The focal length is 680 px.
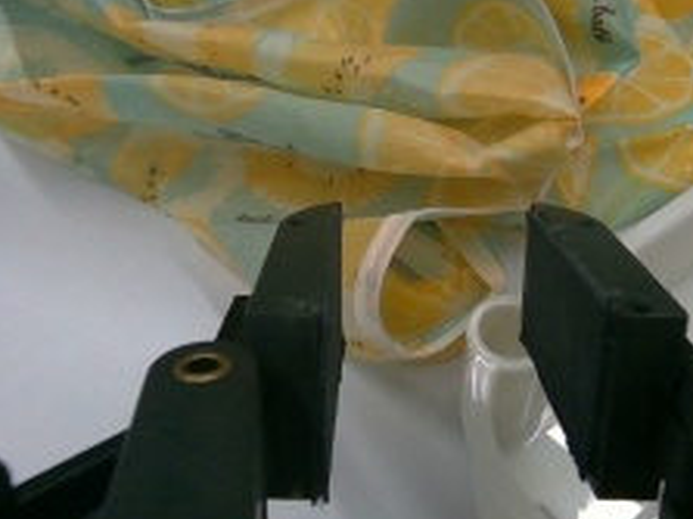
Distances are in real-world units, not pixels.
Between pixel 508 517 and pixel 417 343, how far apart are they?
38 millimetres

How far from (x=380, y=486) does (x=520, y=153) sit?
0.078 meters

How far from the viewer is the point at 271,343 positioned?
0.246 ft

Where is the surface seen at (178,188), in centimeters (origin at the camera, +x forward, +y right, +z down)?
(19.3, -4.7, -2.1)

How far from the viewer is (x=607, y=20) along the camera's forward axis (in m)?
0.177

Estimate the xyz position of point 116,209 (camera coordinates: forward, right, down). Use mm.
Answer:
(202, -68, -15)

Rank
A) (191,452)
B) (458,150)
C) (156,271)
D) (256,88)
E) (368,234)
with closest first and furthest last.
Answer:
(191,452)
(368,234)
(458,150)
(256,88)
(156,271)

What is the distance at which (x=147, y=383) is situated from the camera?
0.226 feet

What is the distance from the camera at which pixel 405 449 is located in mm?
154

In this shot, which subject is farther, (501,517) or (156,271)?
(156,271)

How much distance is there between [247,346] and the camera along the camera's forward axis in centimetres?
7.6

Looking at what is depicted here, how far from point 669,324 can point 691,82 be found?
15.9cm

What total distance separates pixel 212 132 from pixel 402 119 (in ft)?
0.167

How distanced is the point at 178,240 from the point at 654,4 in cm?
17.6

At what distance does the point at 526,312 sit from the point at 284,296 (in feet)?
0.145

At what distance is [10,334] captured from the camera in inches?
7.04

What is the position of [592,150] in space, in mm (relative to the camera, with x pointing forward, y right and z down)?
(188, 70, -31)

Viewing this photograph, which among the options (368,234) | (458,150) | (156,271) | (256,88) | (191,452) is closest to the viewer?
(191,452)

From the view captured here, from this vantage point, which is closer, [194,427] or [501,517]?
[194,427]

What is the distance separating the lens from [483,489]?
13.2 centimetres

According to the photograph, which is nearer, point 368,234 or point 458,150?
point 368,234

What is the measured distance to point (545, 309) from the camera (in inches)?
3.62

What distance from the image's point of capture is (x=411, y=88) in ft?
0.503
